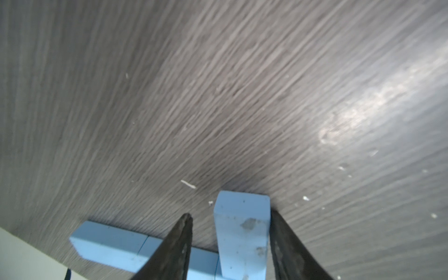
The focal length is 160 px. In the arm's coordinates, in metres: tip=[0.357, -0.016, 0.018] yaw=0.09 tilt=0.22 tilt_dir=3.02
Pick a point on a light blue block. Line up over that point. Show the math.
Light blue block: pixel (242, 232)
Spot straight below the gripper: (227, 223)
Gap right in the image: about 0.010 m
Gap up in the image: about 0.008 m, after correcting for the viewing angle (in raw pixels, the point is below the landing spot)
Image right, in the arm's axes = (cos(yaw), sin(yaw)) = (cos(0.09), sin(0.09)) = (0.996, 0.090)
Image up, in the arm's axes = (-sin(yaw), cos(yaw)) = (-0.090, 0.996)
Move = gap right * image right + gap up * image up = 0.010 * (0.996, 0.090) + 0.008 * (-0.090, 0.996) = (0.009, 0.009) m
New position = tip + move = (0.357, -0.016) + (0.009, 0.009) = (0.366, -0.007) m
Length of the move = sqrt(0.009^2 + 0.009^2) = 0.013 m
Already lined up (within 0.02 m)? 0.013 < 0.02, so yes
